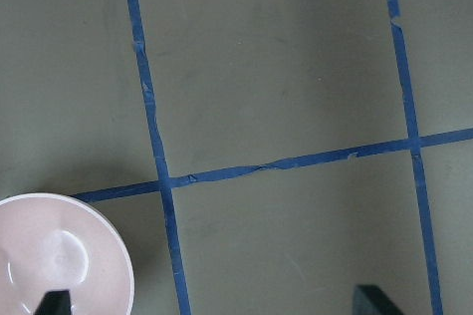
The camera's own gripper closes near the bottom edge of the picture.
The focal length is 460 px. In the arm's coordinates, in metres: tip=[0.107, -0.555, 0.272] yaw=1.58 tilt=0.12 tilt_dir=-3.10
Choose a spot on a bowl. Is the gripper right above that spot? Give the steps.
Bowl: pixel (36, 243)
Where the gripper would land: (190, 202)
Error right in the picture ≈ -0.143 m
Error up in the picture ≈ -0.035 m
Picture right, in the arm's axes = (cos(yaw), sin(yaw)) = (cos(1.58), sin(1.58)) = (-0.009, 1.000)
Picture up, in the arm's axes = (-sin(yaw), cos(yaw)) = (-1.000, -0.009)
Move = error right * picture right + error up * picture up = -0.143 * (-0.009, 1.000) + (-0.035) * (-1.000, -0.009) = (0.036, -0.143) m
New position = tip + move = (0.107, -0.555) + (0.036, -0.143) = (0.143, -0.698) m
Length of the move = sqrt(0.036^2 + (-0.143)^2) = 0.147 m
Lined up (within 0.02 m)? 0.147 >= 0.02, so no
